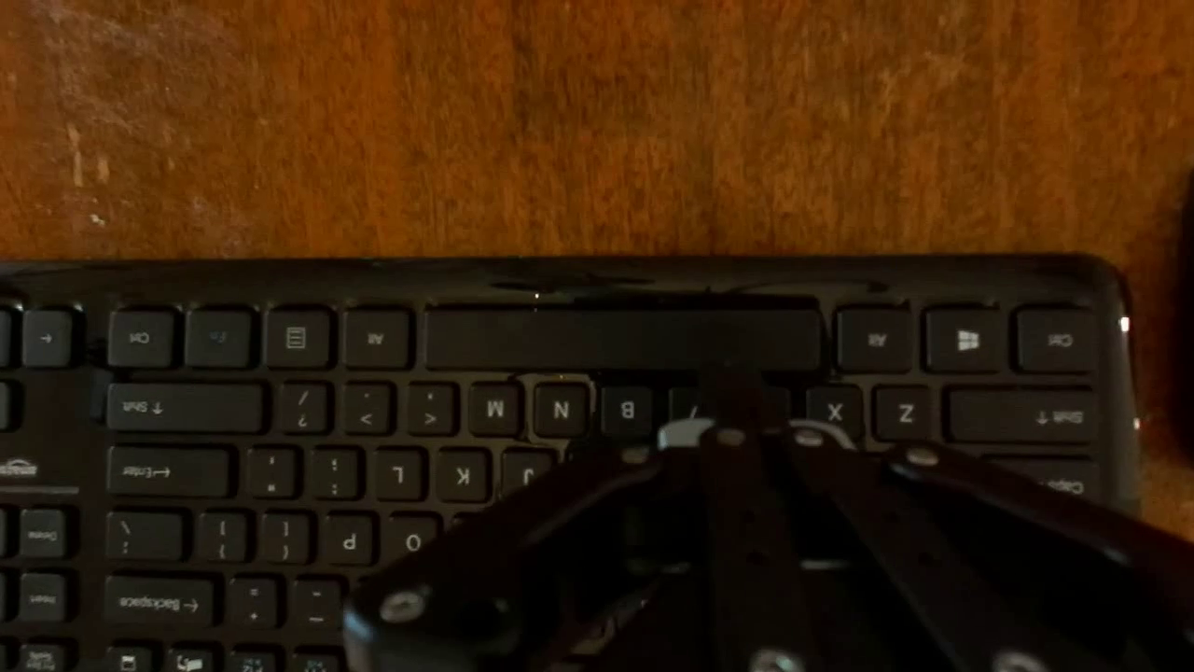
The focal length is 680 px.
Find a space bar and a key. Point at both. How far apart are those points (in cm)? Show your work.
Space bar: pixel (548, 339), depth ≈ 19.4 cm
Key: pixel (151, 407), depth ≈ 20.2 cm
Offset in the image plane ≈ 11.9 cm
Depth offset = 20.2 - 19.4 = 0.8 cm
Straight-line distance = √(offset in the image plane² + depth offset²) = √(11.9² + 0.8²) = 11.9 cm
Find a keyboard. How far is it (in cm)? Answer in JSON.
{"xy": [271, 413], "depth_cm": 20.3}
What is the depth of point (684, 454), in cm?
13.1
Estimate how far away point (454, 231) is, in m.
0.211
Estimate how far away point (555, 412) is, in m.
0.194
